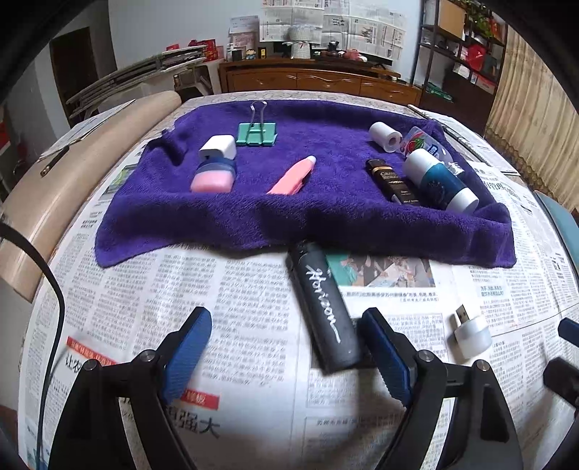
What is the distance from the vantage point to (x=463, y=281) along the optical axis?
130 mm

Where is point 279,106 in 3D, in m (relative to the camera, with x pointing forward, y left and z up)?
(0.246, 0.008, 0.189)

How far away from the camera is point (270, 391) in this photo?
96mm

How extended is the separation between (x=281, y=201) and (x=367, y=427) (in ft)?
0.432

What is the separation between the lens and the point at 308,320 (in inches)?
4.67

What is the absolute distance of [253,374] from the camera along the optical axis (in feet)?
0.333

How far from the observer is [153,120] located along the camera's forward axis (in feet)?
1.027

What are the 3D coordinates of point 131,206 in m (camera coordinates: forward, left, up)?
(0.129, 0.110, 0.032)

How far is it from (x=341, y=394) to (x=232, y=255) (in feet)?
0.351

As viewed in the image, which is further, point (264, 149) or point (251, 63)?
point (251, 63)

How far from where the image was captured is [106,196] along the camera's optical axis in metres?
0.195

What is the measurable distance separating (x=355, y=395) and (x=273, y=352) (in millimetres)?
50

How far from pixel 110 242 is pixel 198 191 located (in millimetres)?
87

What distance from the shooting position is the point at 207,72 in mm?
1350

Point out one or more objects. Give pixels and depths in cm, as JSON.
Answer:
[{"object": "purple terry towel", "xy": [326, 217], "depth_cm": 12.4}]

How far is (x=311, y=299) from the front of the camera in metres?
0.115

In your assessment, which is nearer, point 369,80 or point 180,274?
point 180,274

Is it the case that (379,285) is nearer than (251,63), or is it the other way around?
(379,285)
